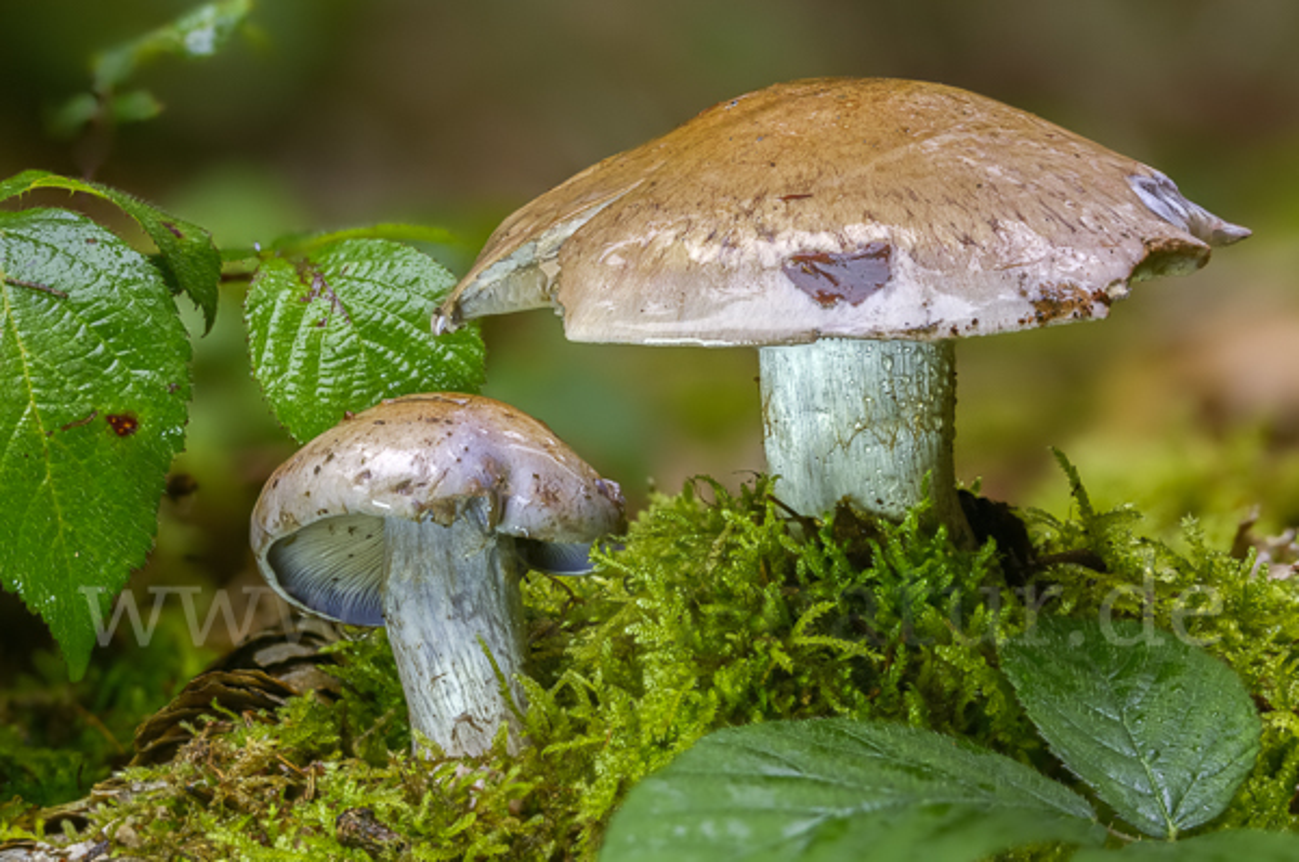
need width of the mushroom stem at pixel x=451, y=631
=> About 1.9 cm.
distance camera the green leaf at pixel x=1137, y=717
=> Looks like 14.2 cm.
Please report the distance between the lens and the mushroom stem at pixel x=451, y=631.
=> I'd estimate 18.4 cm.
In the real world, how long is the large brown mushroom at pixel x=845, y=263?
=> My estimate is 9.6 cm.
